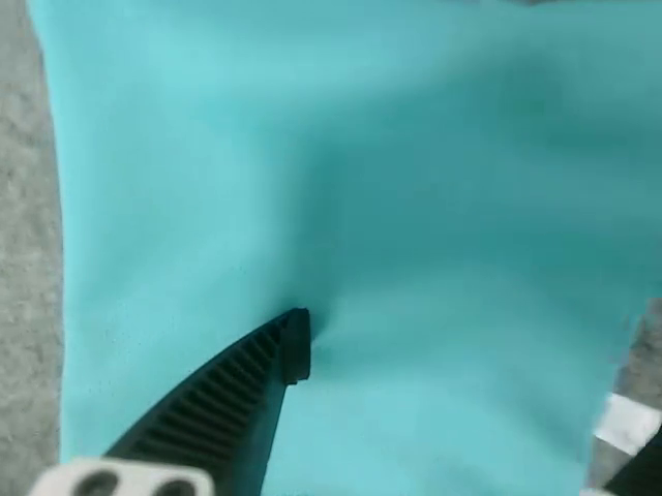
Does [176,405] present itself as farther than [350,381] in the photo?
No

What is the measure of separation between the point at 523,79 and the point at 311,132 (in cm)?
5.6

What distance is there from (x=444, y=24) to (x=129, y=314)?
125mm

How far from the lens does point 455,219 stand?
0.421 ft

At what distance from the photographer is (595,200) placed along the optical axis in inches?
4.86

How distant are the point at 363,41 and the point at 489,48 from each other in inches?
1.24

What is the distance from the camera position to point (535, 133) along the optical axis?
0.396 feet

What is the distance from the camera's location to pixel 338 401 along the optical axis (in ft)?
0.460

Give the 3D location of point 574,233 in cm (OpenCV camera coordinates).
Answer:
(6.3, -0.4, 12.6)

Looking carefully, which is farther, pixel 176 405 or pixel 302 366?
pixel 302 366

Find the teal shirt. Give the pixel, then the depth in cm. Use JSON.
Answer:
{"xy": [414, 185], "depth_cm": 12.7}

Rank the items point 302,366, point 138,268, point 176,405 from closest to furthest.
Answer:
point 176,405 → point 302,366 → point 138,268

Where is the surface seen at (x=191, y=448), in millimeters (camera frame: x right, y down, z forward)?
(-26, 35, 82)

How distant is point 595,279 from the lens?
0.423 ft

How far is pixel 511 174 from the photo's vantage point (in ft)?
0.406

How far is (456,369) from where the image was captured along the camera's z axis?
0.134m

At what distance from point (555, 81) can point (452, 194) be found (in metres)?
0.037

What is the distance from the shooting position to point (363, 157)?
0.417 feet
